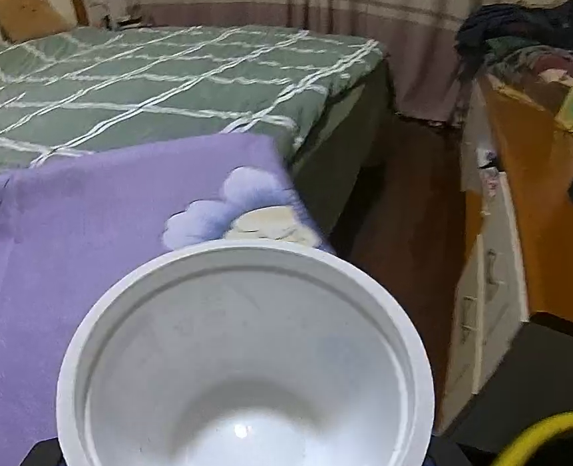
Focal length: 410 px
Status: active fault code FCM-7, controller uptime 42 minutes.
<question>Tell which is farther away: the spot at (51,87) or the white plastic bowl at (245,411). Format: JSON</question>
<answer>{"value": "spot at (51,87)"}</answer>
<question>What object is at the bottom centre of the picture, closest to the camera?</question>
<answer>A white bowl</answer>
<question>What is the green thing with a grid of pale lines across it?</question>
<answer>It is a green cloth or cover spread over a flat surface.</answer>
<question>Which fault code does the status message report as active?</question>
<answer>The active fault code is FCM-7.</answer>
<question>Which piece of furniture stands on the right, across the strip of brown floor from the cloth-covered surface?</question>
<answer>A white cabinet with drawers and a wooden top stands across the floor from it.</answer>
